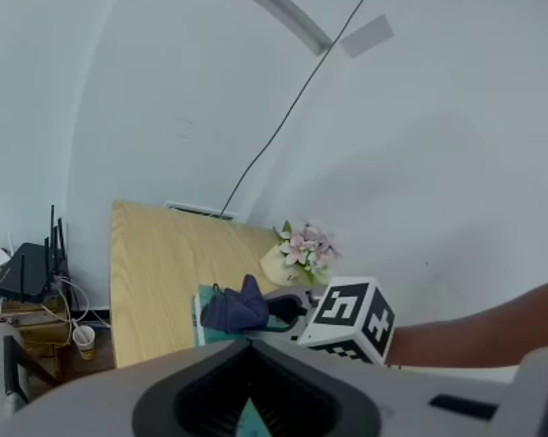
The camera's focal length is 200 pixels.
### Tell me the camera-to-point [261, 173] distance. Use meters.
Its depth is about 0.825 m.

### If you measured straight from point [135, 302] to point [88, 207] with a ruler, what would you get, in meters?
About 0.527 m, straight-line.

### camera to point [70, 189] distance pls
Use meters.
It's about 0.475 m away.

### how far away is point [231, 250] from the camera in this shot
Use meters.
Depth: 0.544 m.

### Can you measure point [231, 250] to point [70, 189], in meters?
Roughly 0.574 m.

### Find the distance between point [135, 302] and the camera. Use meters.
Estimated at 0.258 m.

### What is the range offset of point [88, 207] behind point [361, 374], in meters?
Around 0.467 m, I think.

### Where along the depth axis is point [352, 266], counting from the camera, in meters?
0.620 m or so.

